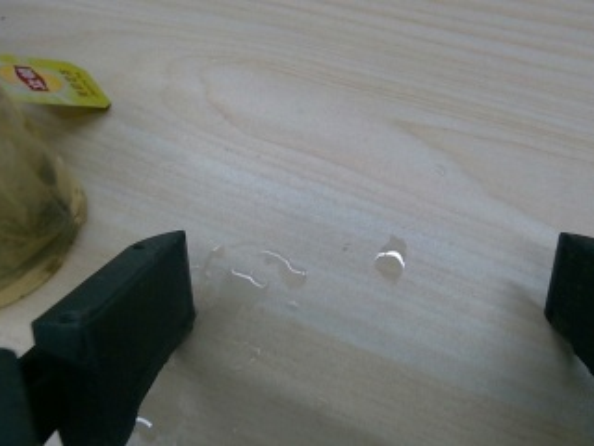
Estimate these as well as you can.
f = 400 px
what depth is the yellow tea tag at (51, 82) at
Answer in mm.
about 131 mm

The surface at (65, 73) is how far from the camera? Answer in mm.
about 138 mm

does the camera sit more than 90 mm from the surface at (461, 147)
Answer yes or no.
yes

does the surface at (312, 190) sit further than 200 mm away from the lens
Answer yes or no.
no

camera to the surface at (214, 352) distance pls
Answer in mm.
about 96 mm

